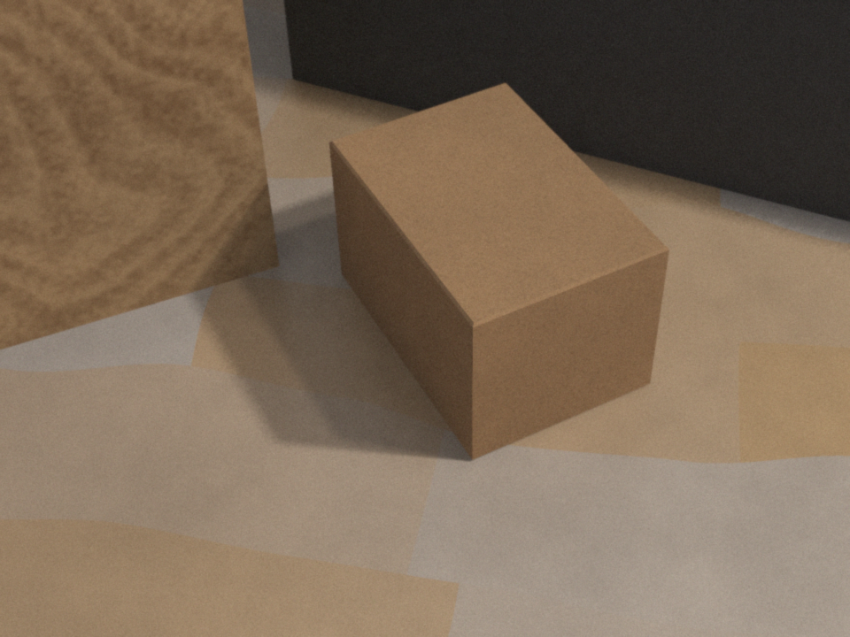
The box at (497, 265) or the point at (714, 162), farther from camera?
The point at (714, 162).
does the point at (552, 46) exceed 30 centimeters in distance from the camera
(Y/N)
Y.
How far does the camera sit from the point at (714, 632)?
35.6 centimeters.
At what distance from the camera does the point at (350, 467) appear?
39.8 centimeters.
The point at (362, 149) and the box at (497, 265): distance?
6.6 centimeters.
